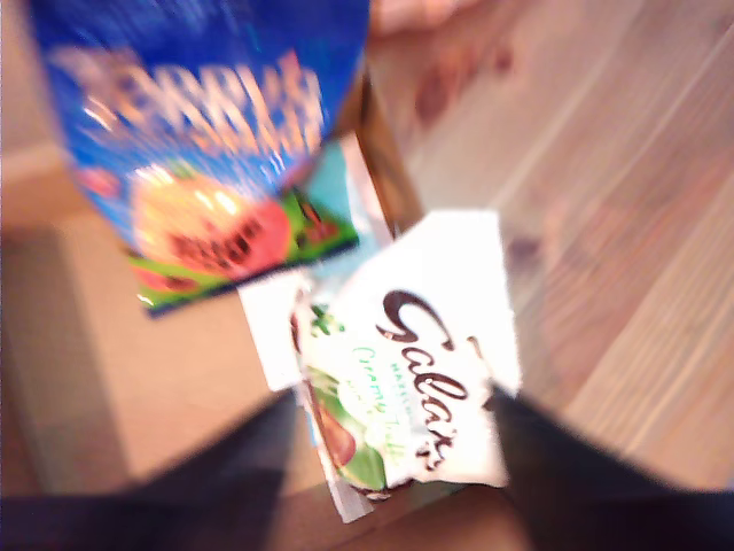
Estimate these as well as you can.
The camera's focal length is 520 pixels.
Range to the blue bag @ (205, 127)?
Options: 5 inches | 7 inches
7 inches
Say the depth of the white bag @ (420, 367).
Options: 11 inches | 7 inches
7 inches
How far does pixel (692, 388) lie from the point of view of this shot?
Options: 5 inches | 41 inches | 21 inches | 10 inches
10 inches
